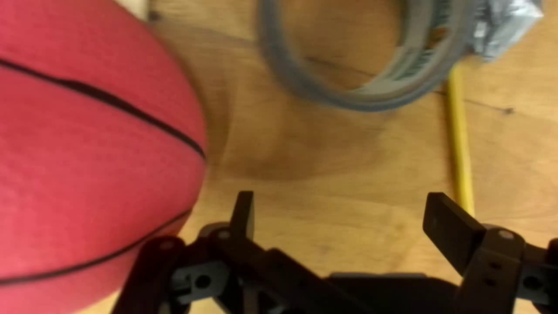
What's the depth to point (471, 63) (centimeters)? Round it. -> Approx. 18 cm.
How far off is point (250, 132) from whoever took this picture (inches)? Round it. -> Approx. 7 in.
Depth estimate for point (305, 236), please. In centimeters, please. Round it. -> Approx. 20 cm.
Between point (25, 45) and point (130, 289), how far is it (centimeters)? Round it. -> Approx. 7 cm.
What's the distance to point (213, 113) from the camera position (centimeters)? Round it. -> Approx. 17 cm.
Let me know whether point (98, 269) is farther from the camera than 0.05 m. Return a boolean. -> True
